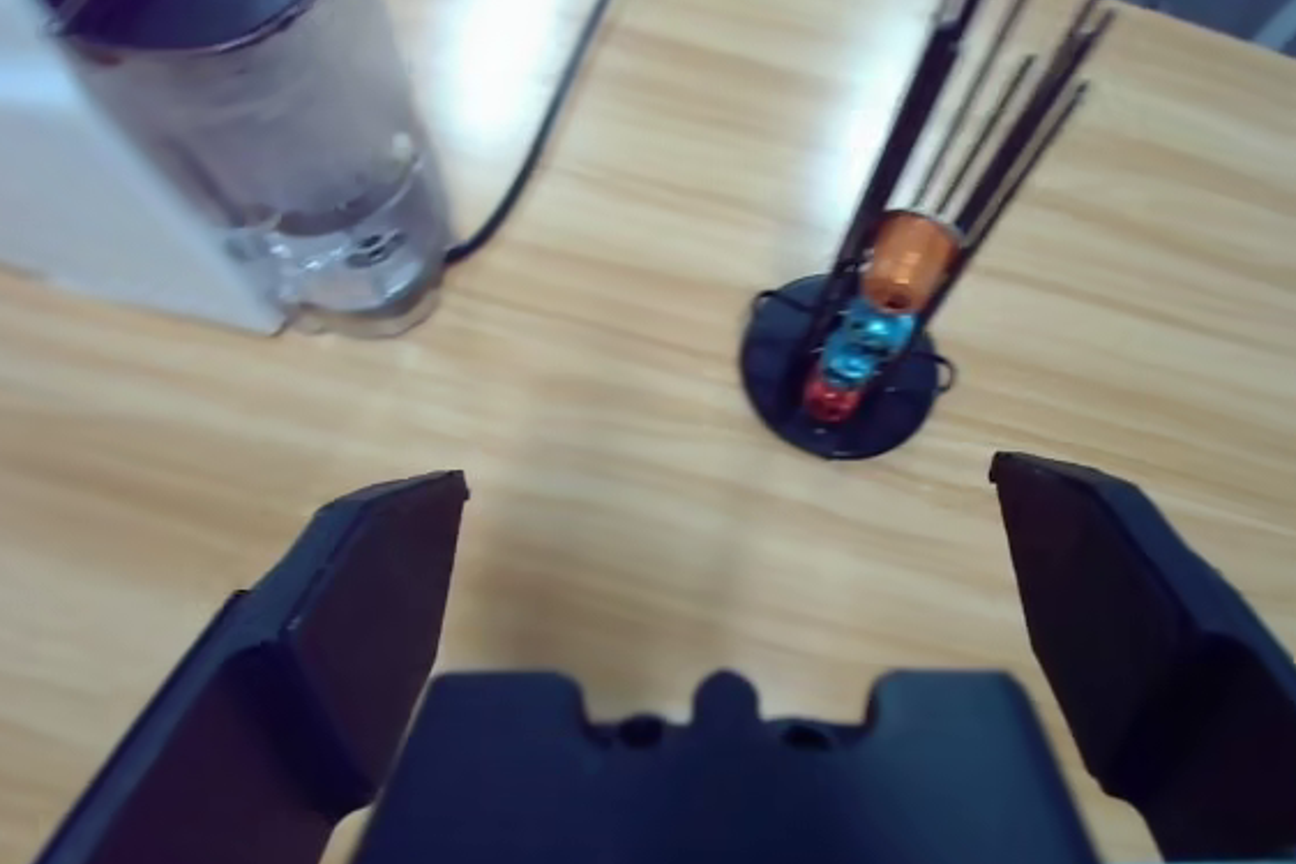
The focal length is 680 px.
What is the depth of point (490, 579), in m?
0.324
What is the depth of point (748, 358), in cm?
36.6
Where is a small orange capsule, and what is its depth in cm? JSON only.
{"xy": [916, 247], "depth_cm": 23.9}
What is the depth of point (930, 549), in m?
0.354
